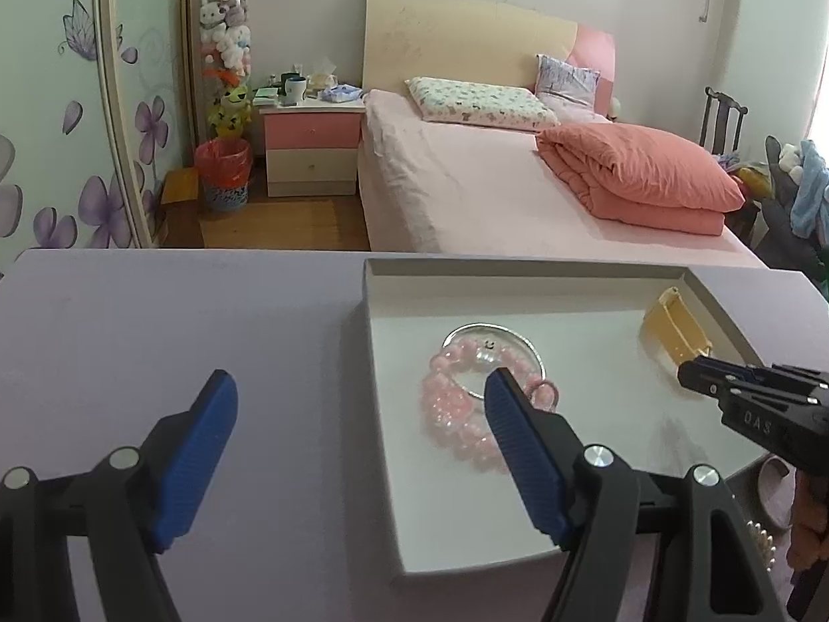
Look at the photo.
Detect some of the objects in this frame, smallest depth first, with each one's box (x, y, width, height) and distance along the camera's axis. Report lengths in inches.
pink bead bracelet: [421, 323, 138, 148]; 8.4 in
white rectangular tray: [365, 258, 397, 316]; 9.3 in
pink folded quilt: [536, 122, 208, 113]; 38.4 in
pink bed: [360, 90, 403, 177]; 44.9 in
floral pillow: [406, 77, 152, 54]; 62.6 in
red trash can: [194, 138, 59, 74]; 64.7 in
pink nightstand: [258, 100, 108, 97]; 70.3 in
floral pillow: [535, 55, 65, 55]; 70.7 in

